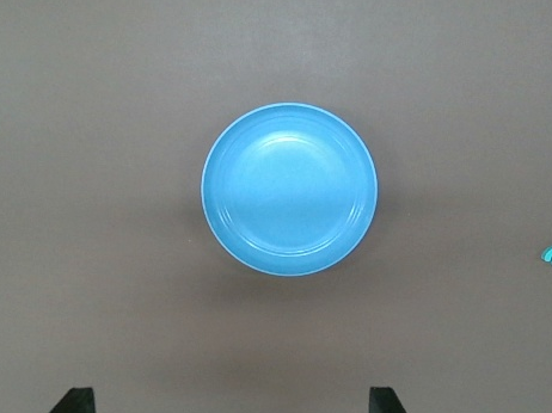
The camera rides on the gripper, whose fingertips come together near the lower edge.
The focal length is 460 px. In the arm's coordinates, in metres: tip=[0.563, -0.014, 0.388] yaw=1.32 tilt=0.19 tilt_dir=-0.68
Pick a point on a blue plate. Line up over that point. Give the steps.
Blue plate: pixel (289, 174)
Spot straight below the gripper: (280, 189)
Error right in the picture ≈ 0.011 m
Error up in the picture ≈ 0.017 m
Picture right, in the arm's axes = (cos(yaw), sin(yaw)) = (cos(1.32), sin(1.32)) = (0.248, 0.969)
Picture up, in the arm's axes = (-sin(yaw), cos(yaw)) = (-0.969, 0.248)
Move = error right × picture right + error up × picture up = 0.011 × (0.248, 0.969) + 0.017 × (-0.969, 0.248) = (-0.014, 0.015) m
Target = tip + move = (0.563, -0.014) + (-0.014, 0.015) = (0.549, 0.001) m
Distance to move = √((-0.014)² + 0.015²) = 0.021 m
Lined up to begin with (within 0.02 m)? 0.021 ≥ 0.02, so no
